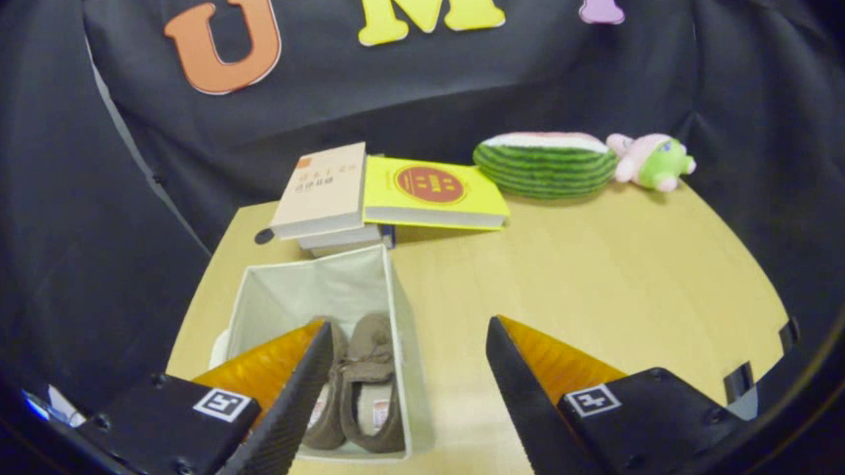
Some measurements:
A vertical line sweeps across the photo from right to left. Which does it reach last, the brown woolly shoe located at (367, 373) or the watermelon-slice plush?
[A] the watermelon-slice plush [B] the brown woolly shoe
B

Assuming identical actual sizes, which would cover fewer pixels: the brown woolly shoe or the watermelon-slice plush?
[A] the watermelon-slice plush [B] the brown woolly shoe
A

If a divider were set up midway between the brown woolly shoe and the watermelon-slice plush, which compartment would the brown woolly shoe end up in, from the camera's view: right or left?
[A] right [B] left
B

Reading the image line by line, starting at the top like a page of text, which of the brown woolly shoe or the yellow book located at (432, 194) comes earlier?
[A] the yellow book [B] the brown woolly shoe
A

